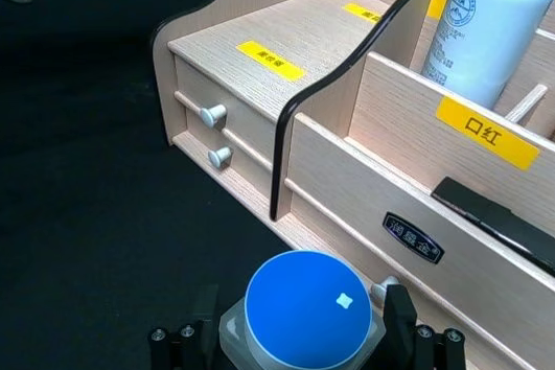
Planning a pinch grasp on the blue lid: how wide is it? Measure in centimetres.
5.3
Report the depth value at the blue lid. Measure in centimetres.
17.0
